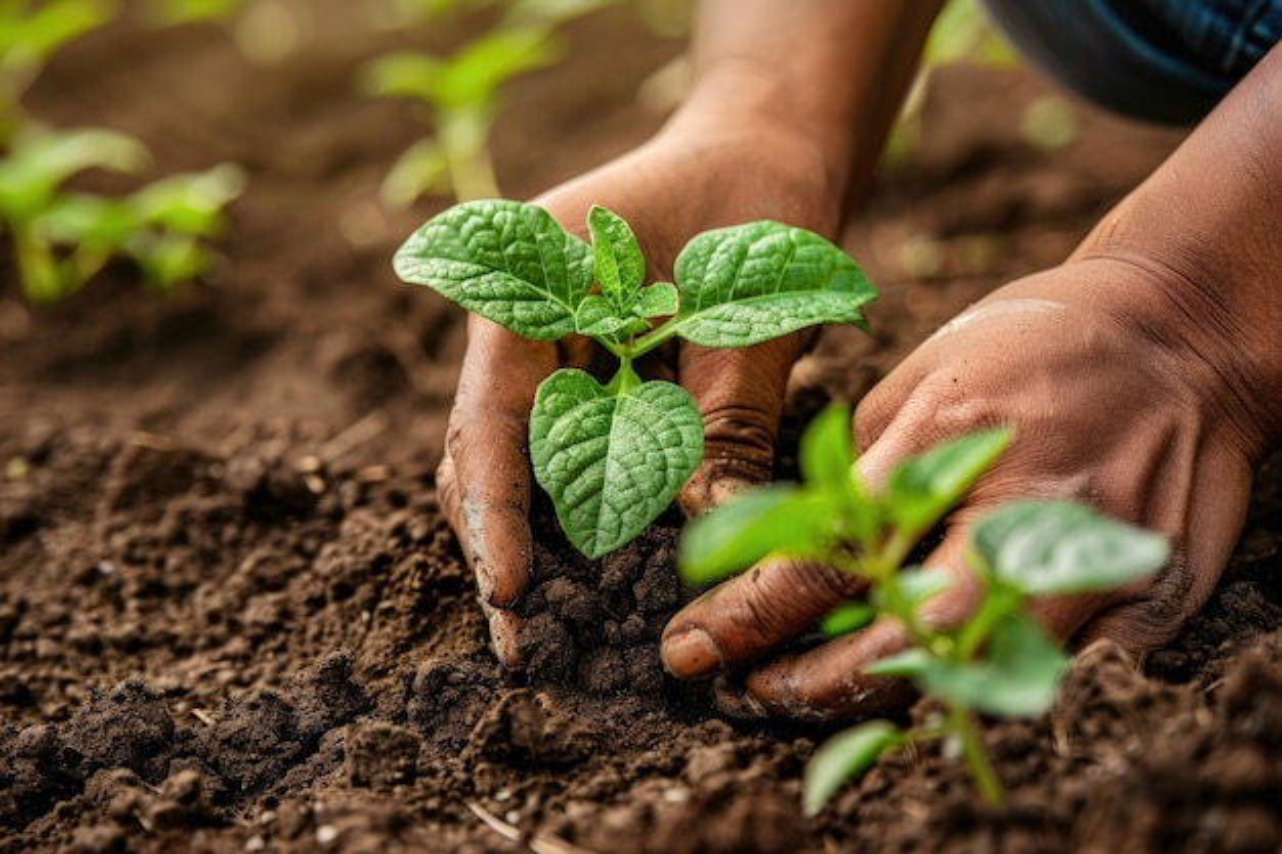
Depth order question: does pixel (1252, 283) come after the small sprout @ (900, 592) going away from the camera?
Yes
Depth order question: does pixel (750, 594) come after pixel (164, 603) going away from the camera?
No
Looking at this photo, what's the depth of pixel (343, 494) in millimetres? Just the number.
653
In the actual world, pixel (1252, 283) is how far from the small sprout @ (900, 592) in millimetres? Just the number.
168
